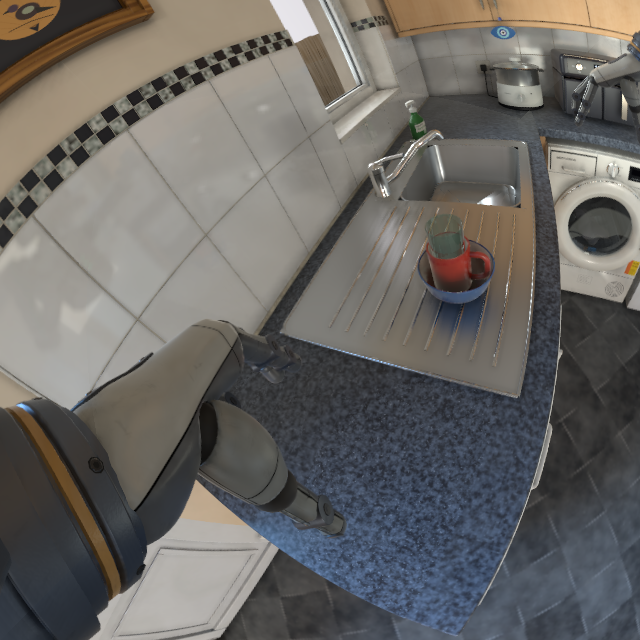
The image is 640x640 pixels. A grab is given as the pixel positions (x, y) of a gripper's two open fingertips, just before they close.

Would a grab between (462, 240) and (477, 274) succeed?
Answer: Yes

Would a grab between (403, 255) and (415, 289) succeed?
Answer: No

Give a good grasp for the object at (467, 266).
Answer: [[461, 244], [474, 270]]

